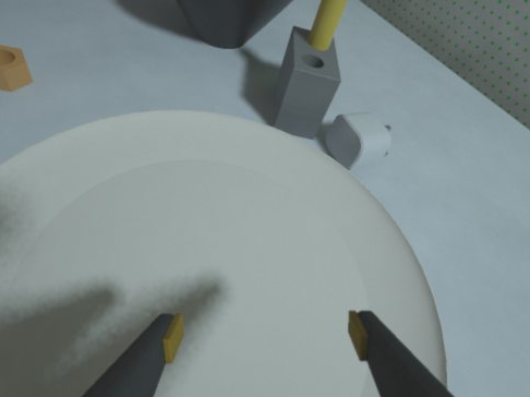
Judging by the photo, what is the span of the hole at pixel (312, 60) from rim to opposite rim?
0.8 in.
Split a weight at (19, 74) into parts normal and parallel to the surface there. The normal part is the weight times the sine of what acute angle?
0 degrees.
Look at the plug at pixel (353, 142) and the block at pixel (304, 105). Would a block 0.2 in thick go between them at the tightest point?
Yep.
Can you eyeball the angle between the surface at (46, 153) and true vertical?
61 degrees.
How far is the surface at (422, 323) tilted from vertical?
66 degrees.
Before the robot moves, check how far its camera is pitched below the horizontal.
50 degrees.
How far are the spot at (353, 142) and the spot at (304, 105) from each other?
2.0 in.
